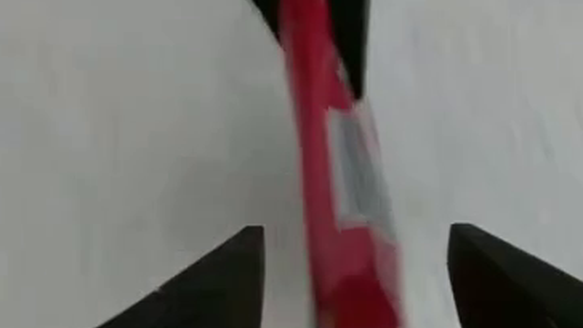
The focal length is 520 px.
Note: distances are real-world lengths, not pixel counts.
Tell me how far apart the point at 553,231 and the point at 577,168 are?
0.04 metres

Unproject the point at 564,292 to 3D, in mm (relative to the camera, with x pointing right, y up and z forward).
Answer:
(39, -18, 73)

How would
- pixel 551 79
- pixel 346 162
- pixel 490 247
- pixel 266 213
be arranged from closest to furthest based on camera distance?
pixel 490 247 → pixel 346 162 → pixel 266 213 → pixel 551 79

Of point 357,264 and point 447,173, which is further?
point 447,173

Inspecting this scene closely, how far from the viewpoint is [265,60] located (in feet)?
0.91

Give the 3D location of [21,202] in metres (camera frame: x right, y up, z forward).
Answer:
(-0.126, -0.018, 0.245)

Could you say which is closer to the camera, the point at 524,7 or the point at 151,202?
the point at 151,202

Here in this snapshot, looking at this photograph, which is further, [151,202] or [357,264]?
[151,202]

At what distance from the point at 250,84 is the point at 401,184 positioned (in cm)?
9.3

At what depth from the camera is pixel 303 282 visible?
0.733 feet

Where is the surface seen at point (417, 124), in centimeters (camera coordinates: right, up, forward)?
(6.2, 2.0, 25.6)

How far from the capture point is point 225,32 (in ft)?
0.94

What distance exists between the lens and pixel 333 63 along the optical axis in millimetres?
127

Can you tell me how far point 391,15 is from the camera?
287 millimetres

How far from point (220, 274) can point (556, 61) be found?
25.2cm

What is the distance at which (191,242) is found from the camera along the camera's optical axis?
0.23 m

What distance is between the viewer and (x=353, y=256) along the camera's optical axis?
0.10m

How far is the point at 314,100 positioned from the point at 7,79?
223 mm

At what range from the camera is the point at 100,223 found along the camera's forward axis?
23.9cm

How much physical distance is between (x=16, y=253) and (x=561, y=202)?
0.813ft

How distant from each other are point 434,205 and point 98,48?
195mm

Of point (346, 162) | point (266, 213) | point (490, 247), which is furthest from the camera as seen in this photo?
point (266, 213)

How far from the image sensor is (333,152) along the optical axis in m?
0.11
